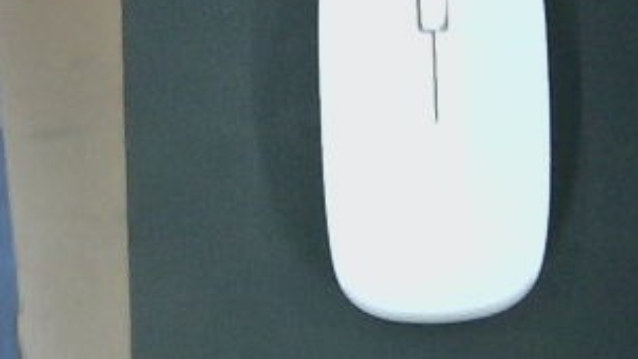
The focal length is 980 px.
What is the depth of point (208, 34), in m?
0.267
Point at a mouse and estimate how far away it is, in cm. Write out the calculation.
Pixel: (434, 34)
Endpoints: (319, 112), (549, 103)
Span in the image = √((549 - 319)² + (112 - 103)²) = 230 px
True span ≈ 5.9 cm
Depth = focal length · true span / span in the image = 980 · 5.9 / 230 = 25.1 cm
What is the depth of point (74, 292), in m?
0.277
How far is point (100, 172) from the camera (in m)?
0.272
